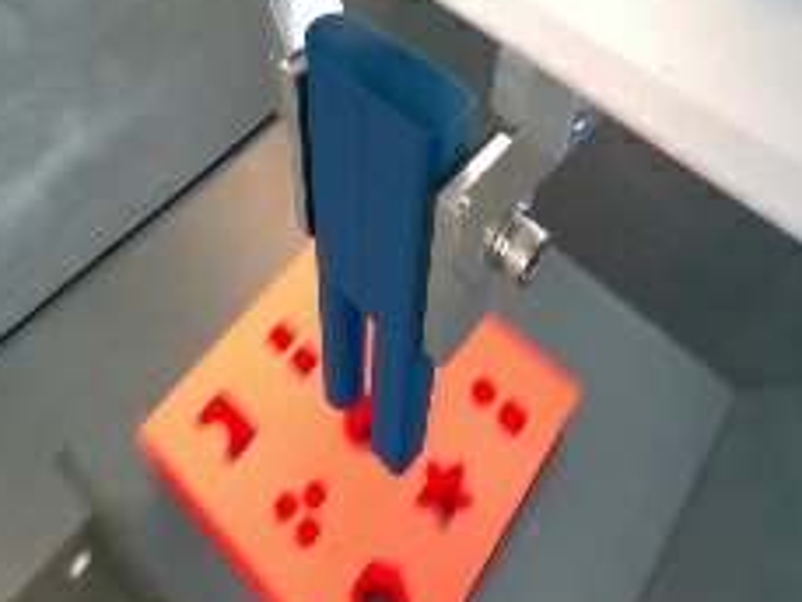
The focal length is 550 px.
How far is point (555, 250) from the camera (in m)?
0.530
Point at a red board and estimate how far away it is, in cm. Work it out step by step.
Pixel: (365, 568)
Edge pixels: (215, 344), (481, 565)
Size in the image = √((481 − 215)² + (565 − 344)²) = 346 px
True size ≈ 22.8 cm
Depth = focal length × true size / size in the image = 550 × 22.8 / 346 = 36.2 cm
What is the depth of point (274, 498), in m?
0.367
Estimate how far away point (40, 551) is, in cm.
40.1
